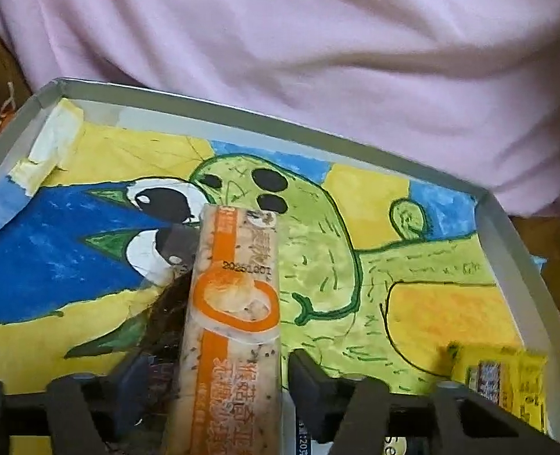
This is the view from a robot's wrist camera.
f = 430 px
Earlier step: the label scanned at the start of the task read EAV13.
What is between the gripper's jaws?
A long orange and whitish item

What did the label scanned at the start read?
EAV13

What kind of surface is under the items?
A colourful painted surface with a grey rim

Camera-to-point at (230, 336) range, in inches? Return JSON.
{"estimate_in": 5.9}

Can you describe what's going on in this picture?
A dark gripper reaches over a grey-rimmed tray or box whose inside is painted with a green cartoon creature on blue and yellow. Between its jaws is a long orange and whitish item, and a yellow item with dark markings sits at the right. A pale pinkish cloth hangs behind it all.

